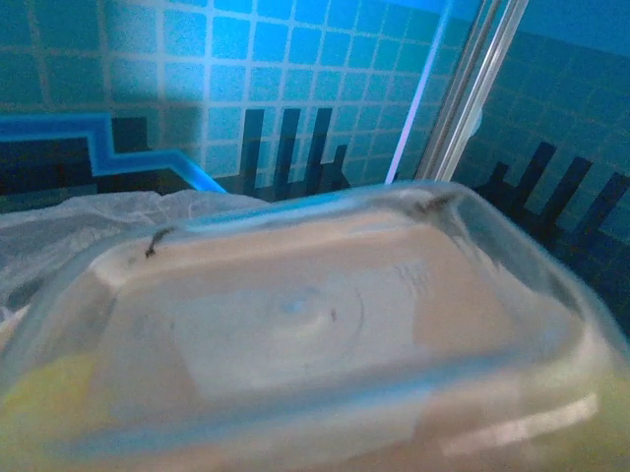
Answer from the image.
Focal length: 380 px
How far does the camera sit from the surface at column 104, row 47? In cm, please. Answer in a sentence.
The surface at column 104, row 47 sits about 25.6 centimetres away.

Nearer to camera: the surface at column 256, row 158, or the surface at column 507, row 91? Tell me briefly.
The surface at column 256, row 158.

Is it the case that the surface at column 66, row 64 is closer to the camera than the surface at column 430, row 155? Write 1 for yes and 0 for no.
1

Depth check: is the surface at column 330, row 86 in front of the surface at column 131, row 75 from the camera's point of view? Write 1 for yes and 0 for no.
0

